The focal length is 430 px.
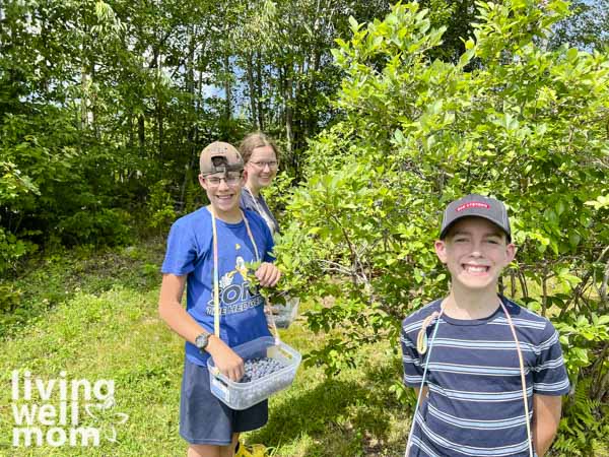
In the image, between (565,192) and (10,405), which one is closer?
(565,192)

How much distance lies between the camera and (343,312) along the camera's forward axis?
93.3 inches

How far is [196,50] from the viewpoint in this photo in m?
9.69

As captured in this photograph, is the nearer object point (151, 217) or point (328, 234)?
point (328, 234)

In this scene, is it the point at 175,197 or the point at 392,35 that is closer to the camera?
the point at 392,35

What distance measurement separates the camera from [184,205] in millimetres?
10078

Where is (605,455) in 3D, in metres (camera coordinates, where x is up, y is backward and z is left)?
(-1.42, -2.68, -1.88)

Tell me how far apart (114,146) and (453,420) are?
8.48 m

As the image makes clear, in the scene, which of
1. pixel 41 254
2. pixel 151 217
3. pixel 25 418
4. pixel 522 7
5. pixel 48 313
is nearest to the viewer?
pixel 522 7

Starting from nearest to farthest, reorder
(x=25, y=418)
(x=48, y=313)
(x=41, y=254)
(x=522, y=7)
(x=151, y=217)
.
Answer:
(x=522, y=7), (x=25, y=418), (x=48, y=313), (x=41, y=254), (x=151, y=217)

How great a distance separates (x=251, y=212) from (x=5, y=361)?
356 cm

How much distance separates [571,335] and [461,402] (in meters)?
0.98

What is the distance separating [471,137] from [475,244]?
0.80m

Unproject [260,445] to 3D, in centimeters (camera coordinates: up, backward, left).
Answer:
(-133, -263, 27)

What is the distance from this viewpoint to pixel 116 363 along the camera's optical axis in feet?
13.7

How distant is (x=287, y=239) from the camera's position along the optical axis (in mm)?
2076

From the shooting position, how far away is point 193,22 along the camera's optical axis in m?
9.15

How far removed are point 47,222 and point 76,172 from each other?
3.35 ft

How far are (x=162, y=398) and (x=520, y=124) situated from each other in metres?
3.36

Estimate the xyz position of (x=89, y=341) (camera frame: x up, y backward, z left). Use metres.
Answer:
(-1.22, -4.62, 2.32)

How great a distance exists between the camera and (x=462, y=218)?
142 centimetres

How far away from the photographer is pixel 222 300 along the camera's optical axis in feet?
6.35

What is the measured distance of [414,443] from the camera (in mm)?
1532
